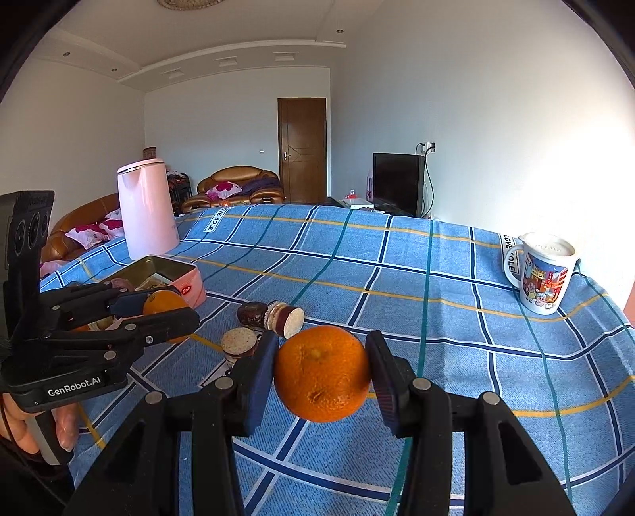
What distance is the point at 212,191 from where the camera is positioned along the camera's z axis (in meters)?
3.24

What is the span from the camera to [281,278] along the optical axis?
352 mm

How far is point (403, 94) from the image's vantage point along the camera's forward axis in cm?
157.5

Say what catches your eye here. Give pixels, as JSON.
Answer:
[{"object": "open metal tin", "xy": [175, 274]}]

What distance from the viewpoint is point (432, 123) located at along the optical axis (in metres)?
1.35

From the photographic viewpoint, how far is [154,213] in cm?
42.9

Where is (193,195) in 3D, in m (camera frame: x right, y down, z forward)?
(-2.270, -1.396, 3.789)

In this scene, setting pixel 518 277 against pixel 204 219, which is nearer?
pixel 518 277

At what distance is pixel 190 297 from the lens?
27.7 cm

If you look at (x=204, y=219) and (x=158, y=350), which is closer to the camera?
(x=158, y=350)

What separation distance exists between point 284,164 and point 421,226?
4207 mm

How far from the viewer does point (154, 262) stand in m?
0.34

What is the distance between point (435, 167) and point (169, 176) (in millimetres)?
3849

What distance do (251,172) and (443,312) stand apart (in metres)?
3.96

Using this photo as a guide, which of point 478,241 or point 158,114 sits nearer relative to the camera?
point 478,241

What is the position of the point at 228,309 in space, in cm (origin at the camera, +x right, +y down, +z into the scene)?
(-11.2, 4.4, 28.3)

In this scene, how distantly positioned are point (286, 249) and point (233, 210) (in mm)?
209

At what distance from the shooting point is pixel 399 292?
31.1 cm
